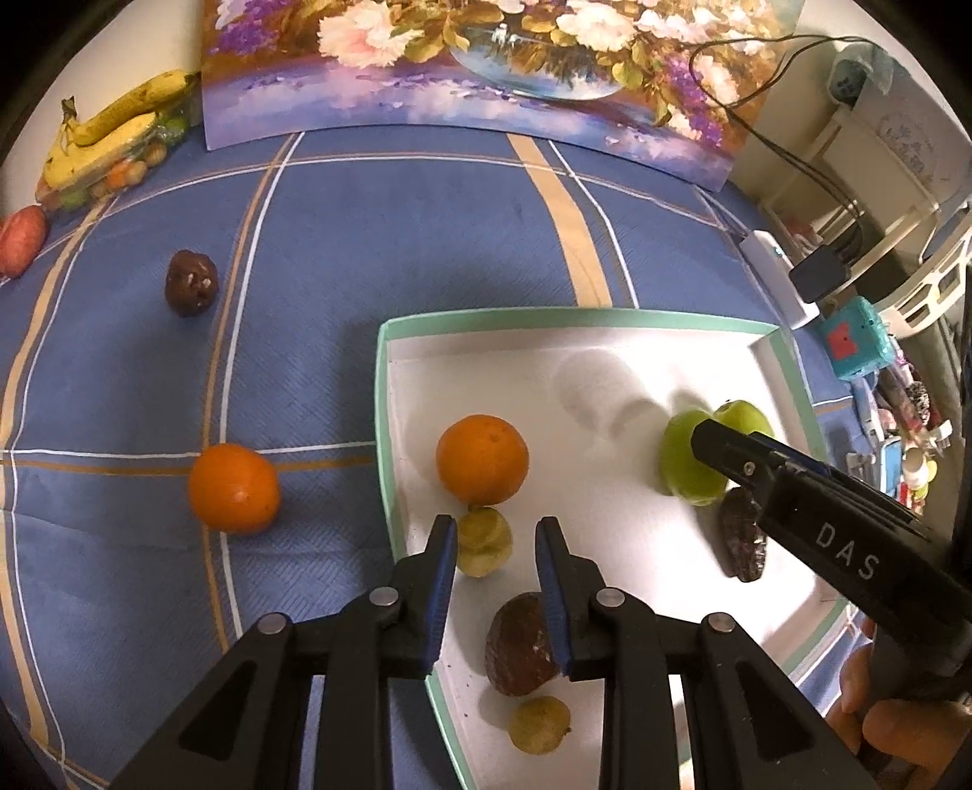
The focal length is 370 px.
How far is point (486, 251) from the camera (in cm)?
19.7
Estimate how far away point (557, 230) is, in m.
0.217
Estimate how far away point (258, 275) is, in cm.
16.1
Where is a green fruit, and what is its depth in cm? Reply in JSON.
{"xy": [686, 476], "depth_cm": 15.4}
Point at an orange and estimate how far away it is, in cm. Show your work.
Location: (480, 454)
Endpoints: (458, 422), (505, 499)
Size in pixels = sqrt((505 - 458)^2 + (499 - 422)^2) = 90 px
Real size: about 3.3 cm
Depth = focal length * real size / size in pixels = 370 * 3.3 / 90 = 13.6 cm
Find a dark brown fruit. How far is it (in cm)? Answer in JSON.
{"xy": [521, 665], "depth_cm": 10.9}
